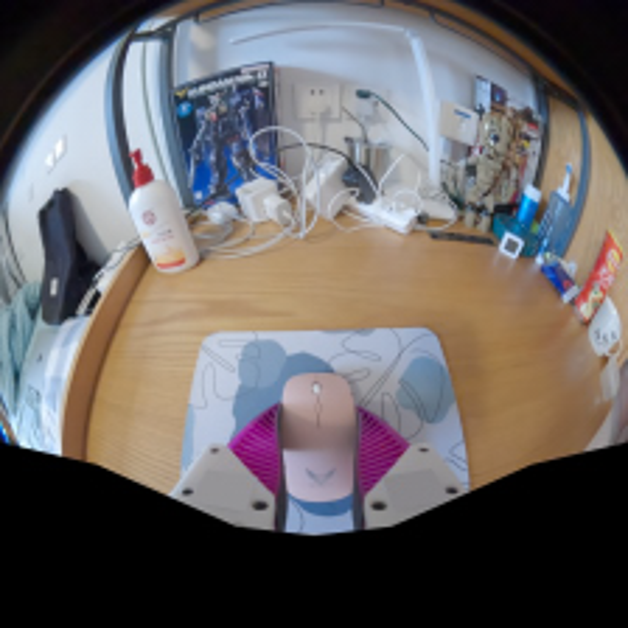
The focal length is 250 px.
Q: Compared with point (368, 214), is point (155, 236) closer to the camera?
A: Yes.
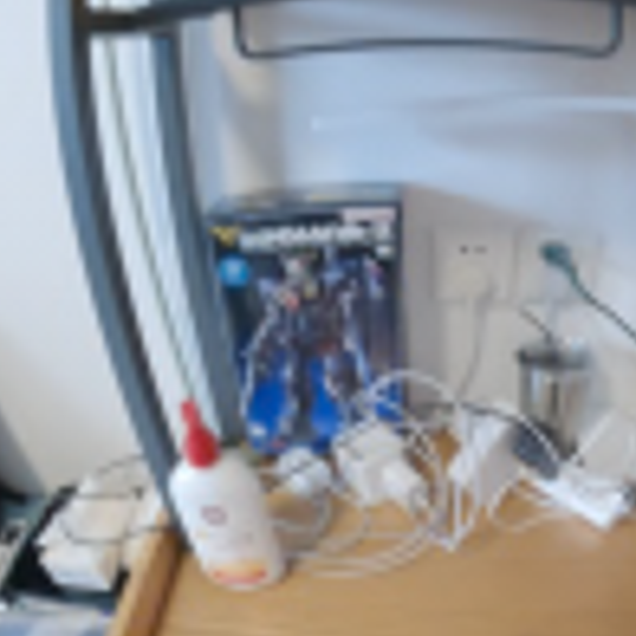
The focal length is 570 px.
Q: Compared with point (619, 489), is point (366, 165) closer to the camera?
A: No.
